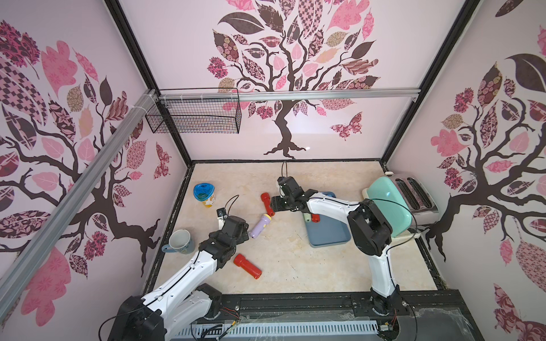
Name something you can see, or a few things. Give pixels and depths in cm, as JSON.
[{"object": "blue lidded snack cup", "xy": [203, 192], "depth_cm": 96.1}, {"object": "black wire basket", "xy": [164, 116], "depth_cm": 97.6}]
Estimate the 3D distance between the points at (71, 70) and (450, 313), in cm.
142.7
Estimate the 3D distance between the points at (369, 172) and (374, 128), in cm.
24.4
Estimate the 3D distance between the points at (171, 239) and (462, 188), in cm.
112.9
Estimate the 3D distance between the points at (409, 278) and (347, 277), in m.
0.243
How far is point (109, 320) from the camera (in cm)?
39.8
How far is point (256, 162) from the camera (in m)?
1.225
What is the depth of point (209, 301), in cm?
62.5
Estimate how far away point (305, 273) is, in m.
0.833
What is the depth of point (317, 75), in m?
0.903
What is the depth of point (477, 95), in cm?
70.3
